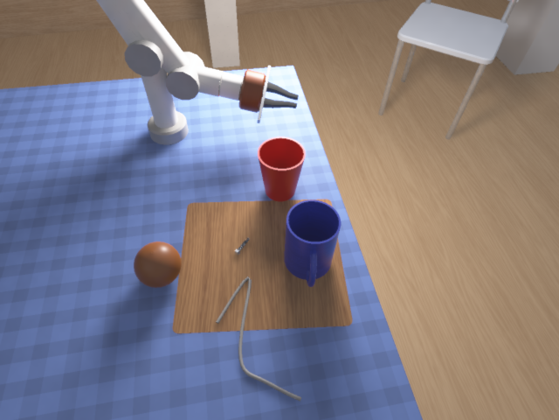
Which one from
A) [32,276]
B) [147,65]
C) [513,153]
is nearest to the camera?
[32,276]

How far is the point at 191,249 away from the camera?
2.196ft

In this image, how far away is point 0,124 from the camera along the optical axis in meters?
0.864

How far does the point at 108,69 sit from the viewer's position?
2343mm

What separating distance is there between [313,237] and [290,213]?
0.110m

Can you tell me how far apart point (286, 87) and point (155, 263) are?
601 millimetres

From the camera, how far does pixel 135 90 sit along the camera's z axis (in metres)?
0.955

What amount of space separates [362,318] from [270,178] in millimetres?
286

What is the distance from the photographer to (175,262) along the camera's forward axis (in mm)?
592

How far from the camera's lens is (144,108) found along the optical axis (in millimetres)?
913

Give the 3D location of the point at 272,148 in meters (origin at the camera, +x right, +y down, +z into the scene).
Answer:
(-0.012, -0.117, 0.718)

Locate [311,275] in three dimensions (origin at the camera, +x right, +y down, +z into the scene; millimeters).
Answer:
(47, 96, 556)

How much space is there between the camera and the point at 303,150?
2.253 feet

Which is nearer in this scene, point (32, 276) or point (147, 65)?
point (32, 276)

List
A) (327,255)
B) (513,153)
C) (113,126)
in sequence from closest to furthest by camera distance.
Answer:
(327,255)
(113,126)
(513,153)

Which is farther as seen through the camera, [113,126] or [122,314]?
[113,126]

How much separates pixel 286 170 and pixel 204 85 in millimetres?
250

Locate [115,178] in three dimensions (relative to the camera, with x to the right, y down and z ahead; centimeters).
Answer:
(-33.4, -6.5, 77.1)

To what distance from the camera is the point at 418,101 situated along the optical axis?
2.214 meters

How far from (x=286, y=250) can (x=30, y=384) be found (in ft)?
1.348

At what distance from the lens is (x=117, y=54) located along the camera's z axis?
8.036 ft

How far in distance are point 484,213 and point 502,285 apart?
358 mm
